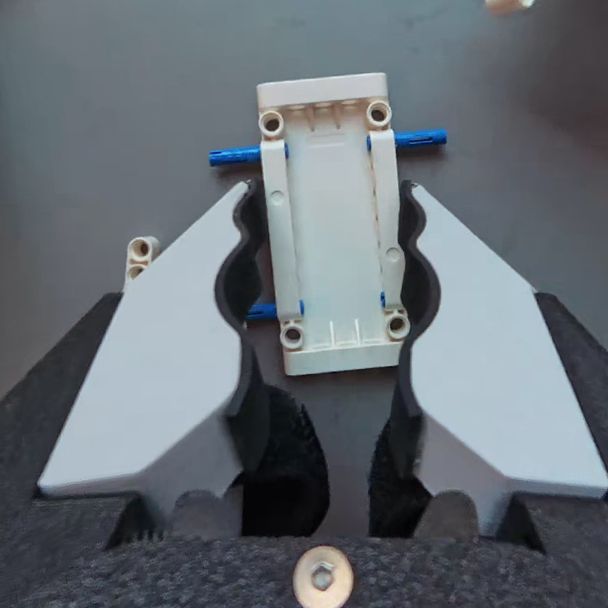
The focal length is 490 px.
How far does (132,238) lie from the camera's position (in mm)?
156

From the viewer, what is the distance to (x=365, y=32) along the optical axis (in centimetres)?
14.0

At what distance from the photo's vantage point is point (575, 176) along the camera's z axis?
14.5cm

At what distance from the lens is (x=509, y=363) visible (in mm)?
80

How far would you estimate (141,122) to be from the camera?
0.149 metres

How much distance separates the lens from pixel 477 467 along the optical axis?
0.220 feet

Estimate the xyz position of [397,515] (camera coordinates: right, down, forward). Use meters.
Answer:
(0.031, 0.065, 0.163)

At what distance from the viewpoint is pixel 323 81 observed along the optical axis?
0.138 meters

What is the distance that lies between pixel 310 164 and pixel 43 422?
0.101 metres

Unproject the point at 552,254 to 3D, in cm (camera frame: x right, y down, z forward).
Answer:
(8.0, -1.7, 15.0)

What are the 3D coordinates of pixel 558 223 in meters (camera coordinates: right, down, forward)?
(0.081, -0.027, 0.148)

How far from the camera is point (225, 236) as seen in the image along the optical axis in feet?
0.359

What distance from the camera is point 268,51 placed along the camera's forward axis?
0.143 m
